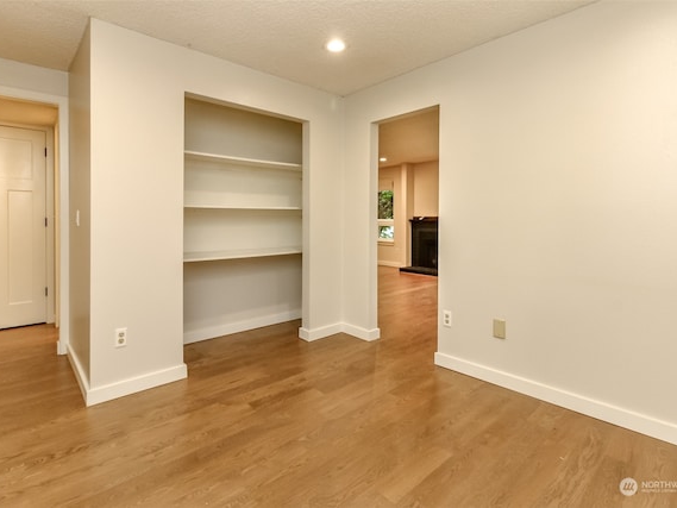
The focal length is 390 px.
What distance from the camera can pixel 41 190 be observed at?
3.96 metres

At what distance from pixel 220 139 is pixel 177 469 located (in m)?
2.74

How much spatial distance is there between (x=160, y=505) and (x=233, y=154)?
290cm

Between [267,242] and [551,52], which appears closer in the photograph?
[551,52]

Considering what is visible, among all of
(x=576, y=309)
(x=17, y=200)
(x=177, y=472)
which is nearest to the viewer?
(x=177, y=472)

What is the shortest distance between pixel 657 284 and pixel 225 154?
3.28m

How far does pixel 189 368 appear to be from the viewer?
9.47ft

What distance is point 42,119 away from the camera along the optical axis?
3689 millimetres

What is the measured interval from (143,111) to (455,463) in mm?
2673

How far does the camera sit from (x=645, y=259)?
209 cm

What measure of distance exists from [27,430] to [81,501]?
30.8 inches

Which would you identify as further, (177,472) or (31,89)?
(31,89)

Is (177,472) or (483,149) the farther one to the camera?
(483,149)

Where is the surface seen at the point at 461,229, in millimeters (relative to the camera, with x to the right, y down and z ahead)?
(880, -181, 2860)

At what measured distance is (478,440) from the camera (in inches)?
78.6

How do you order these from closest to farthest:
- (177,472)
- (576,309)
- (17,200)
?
(177,472)
(576,309)
(17,200)

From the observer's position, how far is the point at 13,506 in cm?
146

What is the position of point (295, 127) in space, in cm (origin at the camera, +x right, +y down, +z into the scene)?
(-45, -132, 411)

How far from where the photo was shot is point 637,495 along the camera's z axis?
1.62 meters

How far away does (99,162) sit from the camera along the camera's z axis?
232 centimetres

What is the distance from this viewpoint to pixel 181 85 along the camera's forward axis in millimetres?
2662

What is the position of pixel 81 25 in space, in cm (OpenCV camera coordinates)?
(-158, -140, 236)

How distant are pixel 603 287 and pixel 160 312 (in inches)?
107
